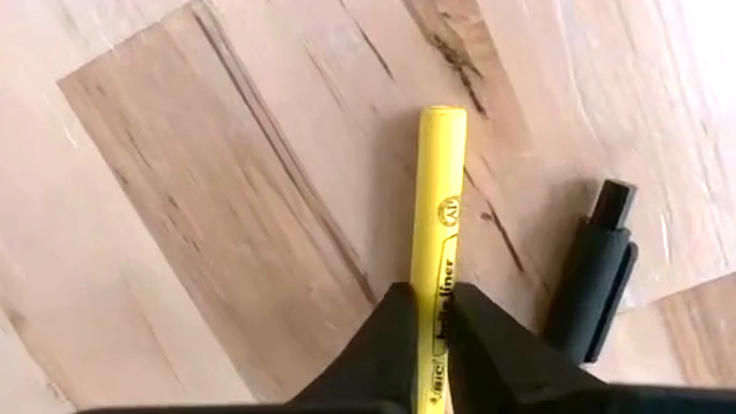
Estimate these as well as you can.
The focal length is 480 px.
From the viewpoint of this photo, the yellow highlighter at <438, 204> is 9.3 cm away.
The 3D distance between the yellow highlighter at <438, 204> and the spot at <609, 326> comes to 4.6 cm.
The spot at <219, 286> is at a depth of 11.2 cm.
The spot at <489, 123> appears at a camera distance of 9.5 cm.
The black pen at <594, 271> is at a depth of 9.5 cm.
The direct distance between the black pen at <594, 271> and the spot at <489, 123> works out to 3.7 cm.
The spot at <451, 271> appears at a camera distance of 9.7 cm.
